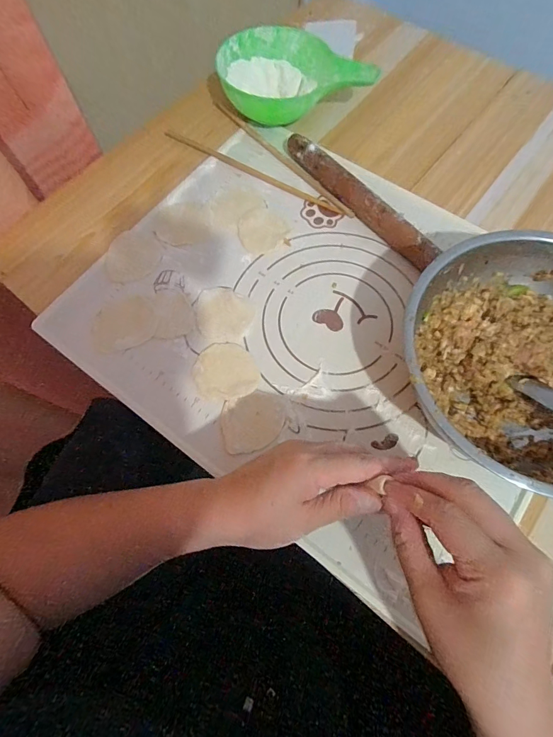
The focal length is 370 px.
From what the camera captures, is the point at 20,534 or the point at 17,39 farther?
the point at 17,39

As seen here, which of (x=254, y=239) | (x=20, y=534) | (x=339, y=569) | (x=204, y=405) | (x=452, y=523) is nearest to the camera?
(x=452, y=523)

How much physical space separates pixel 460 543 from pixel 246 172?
1.522ft

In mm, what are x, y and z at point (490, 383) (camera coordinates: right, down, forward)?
(200, 14, 347)

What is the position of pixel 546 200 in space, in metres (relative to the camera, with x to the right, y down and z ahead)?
(0.330, -0.205, 0.454)

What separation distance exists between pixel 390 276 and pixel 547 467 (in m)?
0.235

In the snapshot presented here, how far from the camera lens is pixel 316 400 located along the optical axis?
1.206ft

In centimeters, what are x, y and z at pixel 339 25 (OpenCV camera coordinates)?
(9.6, -52.5, 56.7)

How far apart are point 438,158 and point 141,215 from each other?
386mm

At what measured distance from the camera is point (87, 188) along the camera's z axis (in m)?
0.475

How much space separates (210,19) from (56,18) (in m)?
0.340

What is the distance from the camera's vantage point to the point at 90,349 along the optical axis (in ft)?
1.278

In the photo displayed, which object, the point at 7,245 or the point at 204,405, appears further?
the point at 7,245

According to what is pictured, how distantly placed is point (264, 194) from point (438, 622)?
450 mm

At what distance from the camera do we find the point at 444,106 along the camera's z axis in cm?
51.4

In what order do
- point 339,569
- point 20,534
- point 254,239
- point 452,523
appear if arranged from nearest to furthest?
point 452,523, point 20,534, point 339,569, point 254,239

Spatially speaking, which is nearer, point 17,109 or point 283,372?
point 283,372

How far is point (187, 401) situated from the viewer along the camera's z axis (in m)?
0.370

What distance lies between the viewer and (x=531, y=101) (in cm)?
51.4

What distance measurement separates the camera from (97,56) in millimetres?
635

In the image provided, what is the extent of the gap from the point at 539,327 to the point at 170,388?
14.23 inches

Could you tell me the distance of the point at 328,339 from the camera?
0.391 meters

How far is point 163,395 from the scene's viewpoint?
0.373 metres
